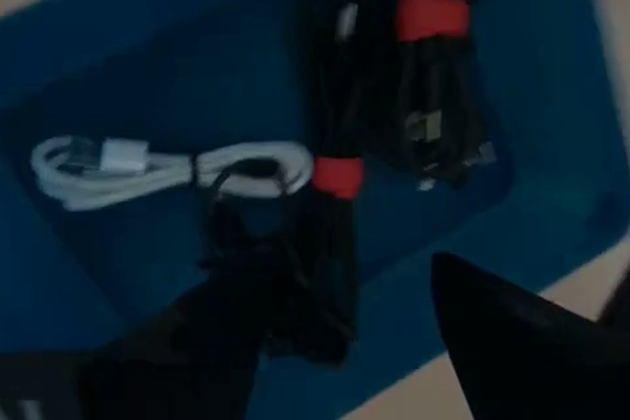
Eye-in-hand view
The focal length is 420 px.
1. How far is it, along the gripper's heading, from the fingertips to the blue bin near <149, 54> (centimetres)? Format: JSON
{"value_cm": 10.0}
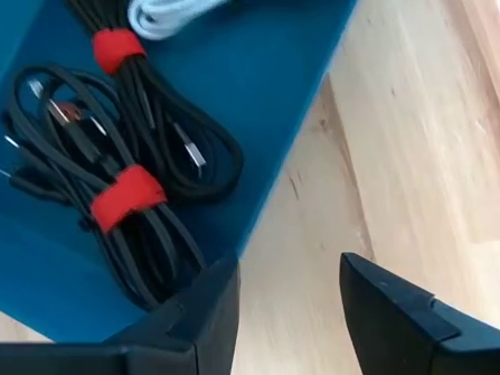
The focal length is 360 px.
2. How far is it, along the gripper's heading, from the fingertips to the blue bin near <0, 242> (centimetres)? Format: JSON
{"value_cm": 5.6}
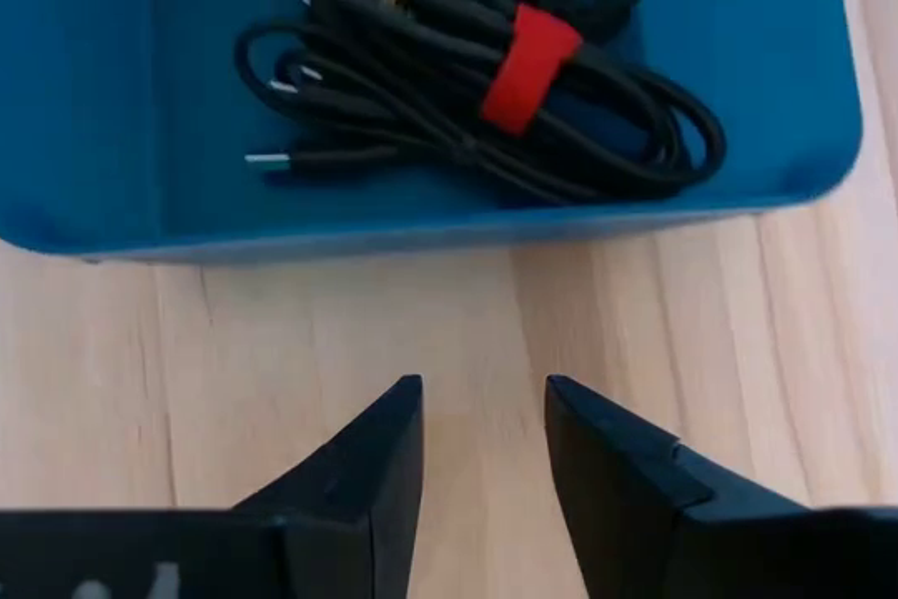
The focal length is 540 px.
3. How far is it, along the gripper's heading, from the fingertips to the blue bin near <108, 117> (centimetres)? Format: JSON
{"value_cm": 5.8}
